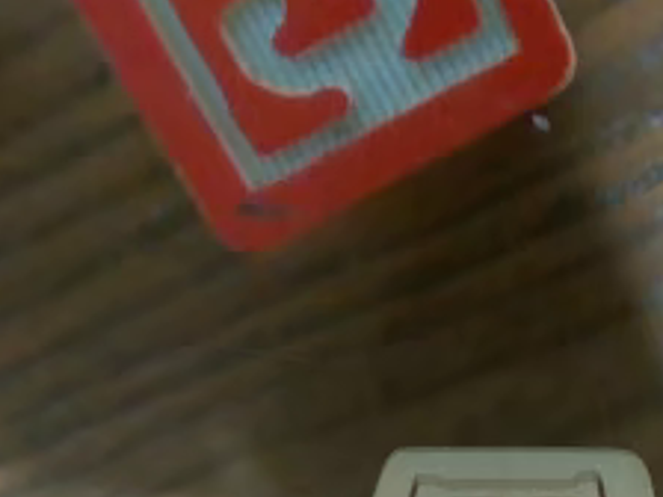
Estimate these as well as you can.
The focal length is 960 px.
> Depth estimate for pixel [72, 480], please.
approximately 11.8 centimetres
> What's the depth to pixel [581, 149]?
approximately 9.8 centimetres
> camera to pixel [285, 31] distance pls
approximately 7.0 centimetres
> the depth at pixel [457, 474]?
approximately 9.6 centimetres
> Give an estimate of the distance between pixel [457, 474] and pixel [72, 480].
approximately 4.8 centimetres
> Range to pixel [483, 406]?
approximately 10.6 centimetres
> What's the camera depth reading for pixel [519, 341]?
approximately 10.3 centimetres
